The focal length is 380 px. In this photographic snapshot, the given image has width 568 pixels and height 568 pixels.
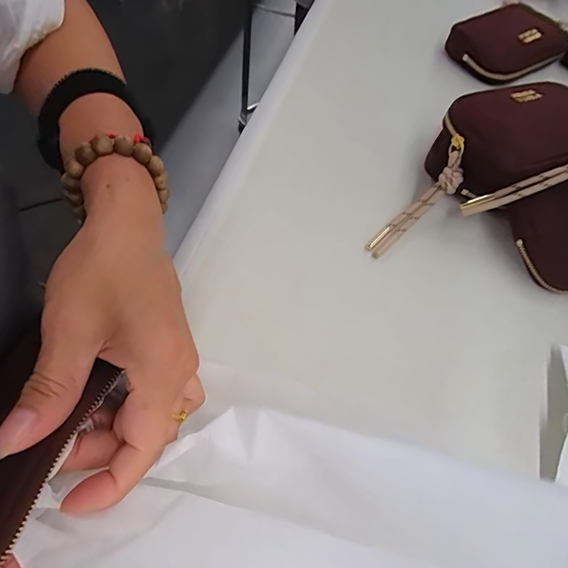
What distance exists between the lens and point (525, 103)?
299 mm

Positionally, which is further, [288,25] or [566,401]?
[288,25]

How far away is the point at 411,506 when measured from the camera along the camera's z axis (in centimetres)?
15.0

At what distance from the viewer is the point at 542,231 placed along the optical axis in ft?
0.932

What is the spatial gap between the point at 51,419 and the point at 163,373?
0.047 metres

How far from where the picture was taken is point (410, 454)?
6.09 inches

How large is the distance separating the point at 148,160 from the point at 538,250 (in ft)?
0.902

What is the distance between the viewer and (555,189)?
0.896 feet

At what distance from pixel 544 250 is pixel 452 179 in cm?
8.4

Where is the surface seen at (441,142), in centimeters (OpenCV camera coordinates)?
(12.2, -10.8, 31.1)

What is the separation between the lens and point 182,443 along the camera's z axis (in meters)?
0.171

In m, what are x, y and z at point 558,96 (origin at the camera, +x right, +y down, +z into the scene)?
(0.211, -0.143, 0.313)

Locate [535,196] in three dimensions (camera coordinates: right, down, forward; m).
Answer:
(0.175, -0.060, 0.277)

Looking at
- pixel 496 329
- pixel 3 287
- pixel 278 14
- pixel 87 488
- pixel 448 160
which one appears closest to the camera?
pixel 87 488

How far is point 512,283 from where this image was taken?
10.99 inches

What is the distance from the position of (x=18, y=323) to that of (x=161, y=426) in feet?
0.303

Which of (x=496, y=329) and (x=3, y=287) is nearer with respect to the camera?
(x=3, y=287)

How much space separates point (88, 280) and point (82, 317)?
0.055 ft

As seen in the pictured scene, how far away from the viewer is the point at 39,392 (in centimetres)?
14.6

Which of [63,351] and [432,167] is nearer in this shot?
[63,351]

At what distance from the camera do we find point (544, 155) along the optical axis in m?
0.276

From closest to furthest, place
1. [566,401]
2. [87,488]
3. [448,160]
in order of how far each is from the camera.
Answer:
[87,488] → [566,401] → [448,160]

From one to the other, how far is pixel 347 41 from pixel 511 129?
92.0cm
